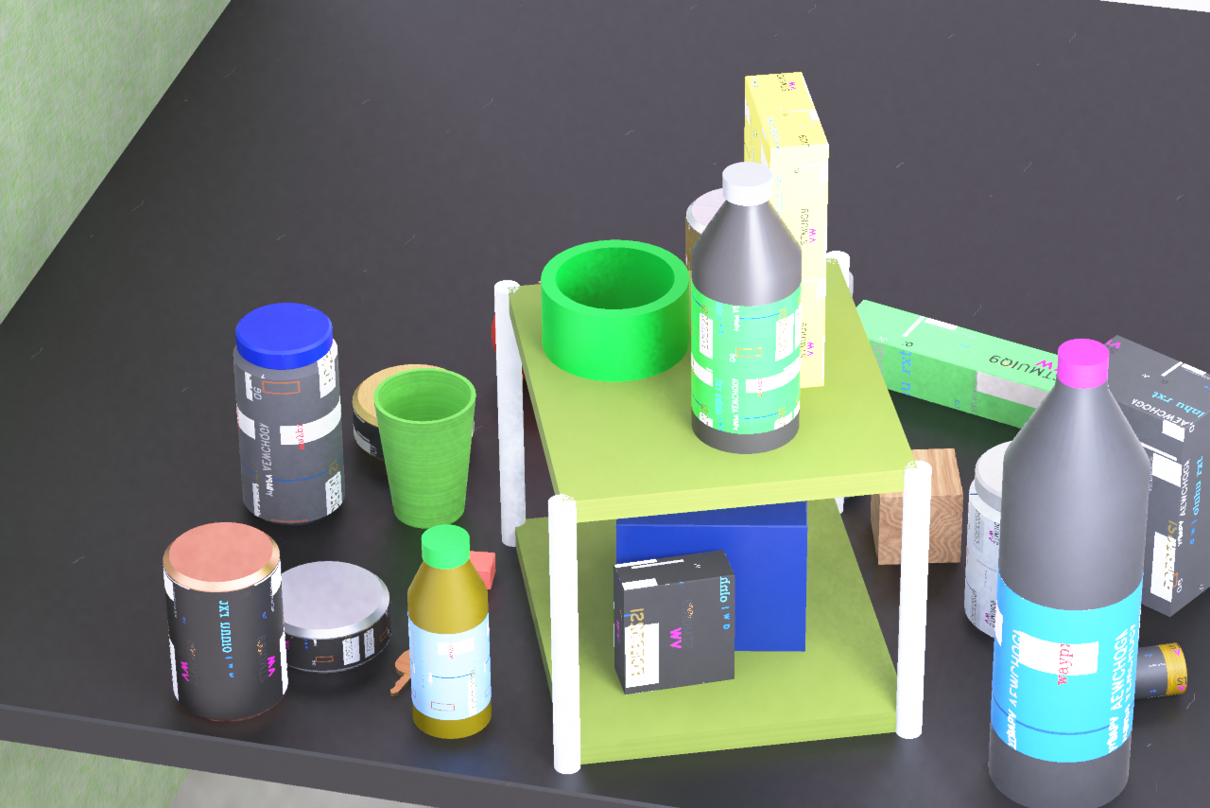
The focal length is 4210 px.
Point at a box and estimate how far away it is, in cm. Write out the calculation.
Location: (674, 622)
Edge pixels: (665, 557), (683, 685)
Apparent size = √((683 - 665)² + (685 - 557)²) = 129 px
Actual size ≈ 8.7 cm
Distance from the camera = focal length × actual size / apparent size = 4210 × 8.7 / 129 = 283.9 cm
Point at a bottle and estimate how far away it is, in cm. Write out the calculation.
Location: (449, 638)
Edge pixels: (409, 633), (488, 630)
Apparent size = √((488 - 409)² + (633 - 630)²) = 79 px
Actual size ≈ 4.9 cm
Distance from the camera = focal length × actual size / apparent size = 4210 × 4.9 / 79 = 261.1 cm
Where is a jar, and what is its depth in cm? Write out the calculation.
Location: (288, 413)
Edge pixels: (281, 303), (296, 524)
Apparent size = √((296 - 281)² + (524 - 303)²) = 222 px
Actual size ≈ 15.3 cm
Distance from the camera = focal length × actual size / apparent size = 4210 × 15.3 / 222 = 290.1 cm
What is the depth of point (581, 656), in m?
2.733
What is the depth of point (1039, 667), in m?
2.562
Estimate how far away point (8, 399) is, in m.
3.026
